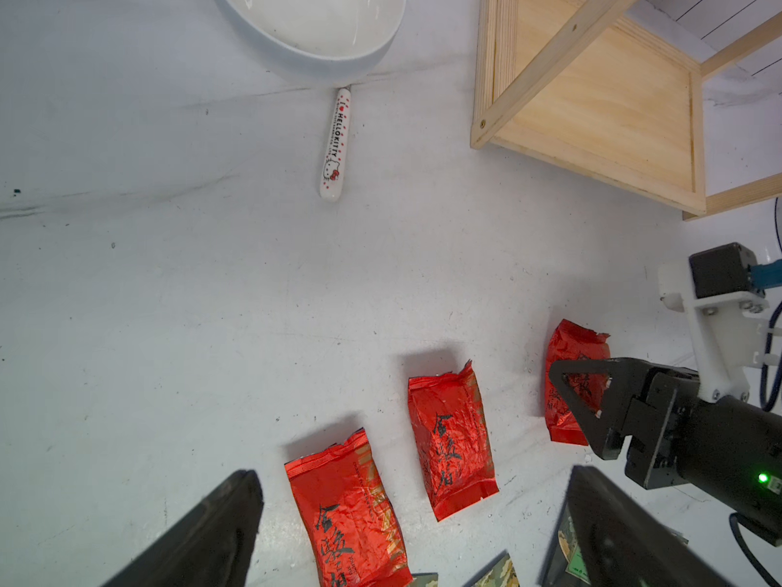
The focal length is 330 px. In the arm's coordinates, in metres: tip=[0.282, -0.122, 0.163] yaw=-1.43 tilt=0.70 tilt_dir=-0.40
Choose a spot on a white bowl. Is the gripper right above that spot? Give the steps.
White bowl: pixel (318, 41)
Going straight down, the gripper lands at: (322, 396)
Offset right in the picture ≈ -0.010 m
Offset up in the picture ≈ 0.246 m
Picture right, in the arm's axes = (cos(yaw), sin(yaw)) = (cos(-1.43), sin(-1.43)) = (0.140, -0.990)
Picture up, in the arm's axes = (-sin(yaw), cos(yaw)) = (0.990, 0.140)
Move = offset right × picture right + offset up × picture up = -0.010 × (0.140, -0.990) + 0.246 × (0.990, 0.140) = (0.242, 0.044) m
Target = tip + move = (0.282, -0.122) + (0.242, 0.044) = (0.524, -0.078) m
Distance to move = √(0.242² + 0.044²) = 0.246 m
Lined up (within 0.02 m)? 0.246 ≥ 0.02, so no
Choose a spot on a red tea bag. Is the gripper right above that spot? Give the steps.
Red tea bag: pixel (345, 506)
Going straight down, the gripper lands at: (322, 396)
Offset right in the picture ≈ 0.012 m
Offset up in the picture ≈ -0.063 m
Picture right, in the arm's axes = (cos(yaw), sin(yaw)) = (cos(-1.43), sin(-1.43)) = (0.140, -0.990)
Picture up, in the arm's axes = (-sin(yaw), cos(yaw)) = (0.990, 0.140)
Move = offset right × picture right + offset up × picture up = 0.012 × (0.140, -0.990) + (-0.063) × (0.990, 0.140) = (-0.061, -0.021) m
Target = tip + move = (0.282, -0.122) + (-0.061, -0.021) = (0.221, -0.143) m
Distance to move = √((-0.061)² + (-0.021)²) = 0.065 m
Lined up (within 0.02 m)? 0.065 ≥ 0.02, so no
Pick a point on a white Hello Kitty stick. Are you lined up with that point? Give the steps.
White Hello Kitty stick: pixel (335, 153)
Going straight down, the gripper lands at: (322, 396)
Offset right in the picture ≈ 0.004 m
Offset up in the picture ≈ 0.164 m
Picture right, in the arm's axes = (cos(yaw), sin(yaw)) = (cos(-1.43), sin(-1.43)) = (0.140, -0.990)
Picture up, in the arm's axes = (-sin(yaw), cos(yaw)) = (0.990, 0.140)
Move = offset right × picture right + offset up × picture up = 0.004 × (0.140, -0.990) + 0.164 × (0.990, 0.140) = (0.163, 0.019) m
Target = tip + move = (0.282, -0.122) + (0.163, 0.019) = (0.445, -0.103) m
Distance to move = √(0.163² + 0.019²) = 0.164 m
Lined up (within 0.02 m)? 0.164 ≥ 0.02, so no
